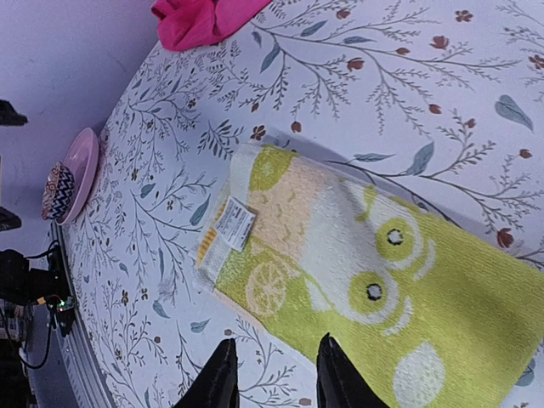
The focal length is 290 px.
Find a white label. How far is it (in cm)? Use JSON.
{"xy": [233, 227], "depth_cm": 21.1}
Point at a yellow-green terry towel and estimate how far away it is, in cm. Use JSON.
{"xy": [435, 314], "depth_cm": 13.4}
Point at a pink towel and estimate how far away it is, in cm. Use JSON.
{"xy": [191, 23], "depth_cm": 39.2}
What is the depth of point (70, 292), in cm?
41.4
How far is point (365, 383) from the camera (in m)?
0.062
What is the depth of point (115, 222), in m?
0.363
